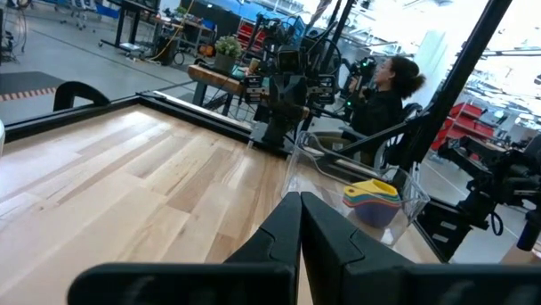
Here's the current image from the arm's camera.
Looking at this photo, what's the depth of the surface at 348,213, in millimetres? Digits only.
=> 533
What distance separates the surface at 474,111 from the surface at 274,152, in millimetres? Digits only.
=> 5439
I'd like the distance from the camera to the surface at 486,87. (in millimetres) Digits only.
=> 4756
